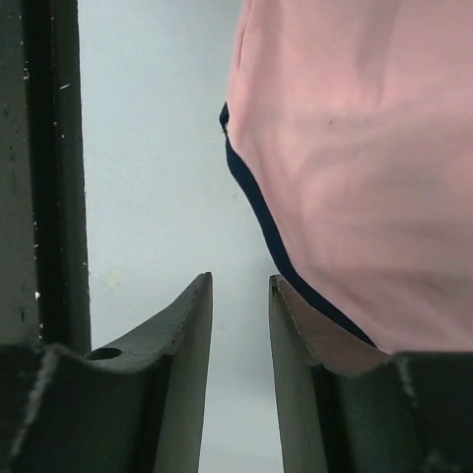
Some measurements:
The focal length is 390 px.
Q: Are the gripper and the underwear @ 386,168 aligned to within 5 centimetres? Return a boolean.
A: False
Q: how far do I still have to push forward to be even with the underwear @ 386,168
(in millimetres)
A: 55 millimetres.
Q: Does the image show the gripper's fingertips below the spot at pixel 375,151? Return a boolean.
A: True.
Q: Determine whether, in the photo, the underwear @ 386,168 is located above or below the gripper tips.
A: Above.
